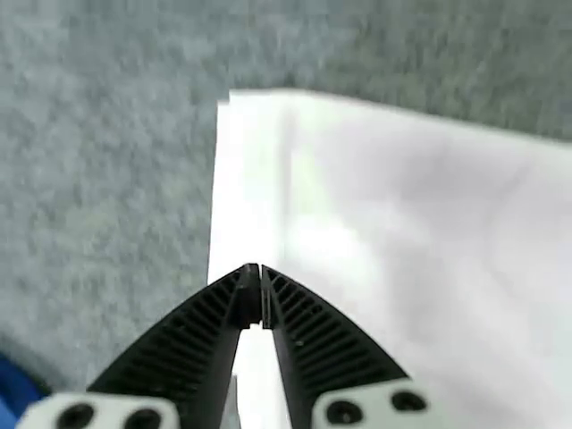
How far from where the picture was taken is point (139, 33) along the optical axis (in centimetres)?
12.1

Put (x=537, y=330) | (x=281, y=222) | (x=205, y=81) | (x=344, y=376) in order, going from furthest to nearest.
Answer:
(x=537, y=330) → (x=281, y=222) → (x=205, y=81) → (x=344, y=376)

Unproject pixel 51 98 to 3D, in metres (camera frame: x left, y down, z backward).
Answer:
(0.070, -0.035, -0.127)

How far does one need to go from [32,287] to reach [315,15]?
14.4 centimetres

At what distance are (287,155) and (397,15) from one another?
2.12 inches

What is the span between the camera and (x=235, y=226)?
0.491 ft

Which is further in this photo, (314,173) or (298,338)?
(314,173)

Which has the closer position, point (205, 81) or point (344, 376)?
point (344, 376)

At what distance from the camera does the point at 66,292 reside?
0.162 m

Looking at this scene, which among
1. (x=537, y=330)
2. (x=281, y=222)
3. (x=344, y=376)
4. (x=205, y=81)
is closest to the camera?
(x=344, y=376)

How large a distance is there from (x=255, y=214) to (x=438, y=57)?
79mm

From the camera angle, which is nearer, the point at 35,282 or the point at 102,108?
the point at 102,108

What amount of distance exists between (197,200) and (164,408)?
8.3 cm

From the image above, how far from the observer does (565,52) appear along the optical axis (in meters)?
0.130

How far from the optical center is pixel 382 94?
13.1 cm

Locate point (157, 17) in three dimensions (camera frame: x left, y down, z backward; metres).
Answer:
(0.035, -0.056, -0.120)

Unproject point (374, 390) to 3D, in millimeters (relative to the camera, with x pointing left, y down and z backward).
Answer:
(-18, 34, -76)

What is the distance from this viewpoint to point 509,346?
17.8cm

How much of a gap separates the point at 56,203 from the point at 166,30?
0.071 m

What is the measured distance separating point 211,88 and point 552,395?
0.211 m

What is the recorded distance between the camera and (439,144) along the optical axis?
0.140m

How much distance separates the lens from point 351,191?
0.478 ft

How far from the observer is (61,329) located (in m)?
0.171
